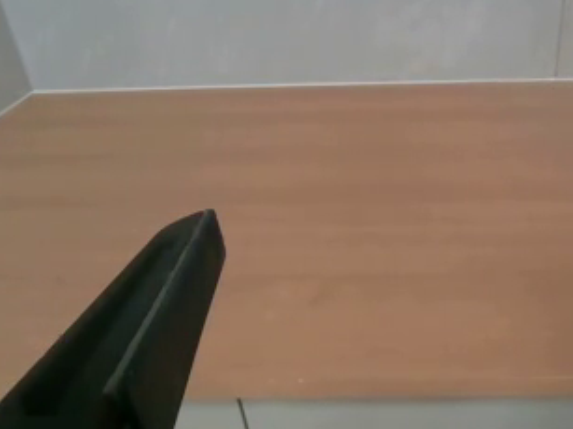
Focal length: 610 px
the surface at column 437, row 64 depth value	83 cm.
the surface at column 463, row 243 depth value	48 cm.
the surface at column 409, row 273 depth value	45 cm.
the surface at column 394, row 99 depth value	79 cm.
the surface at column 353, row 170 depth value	62 cm.
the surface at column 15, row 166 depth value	71 cm.
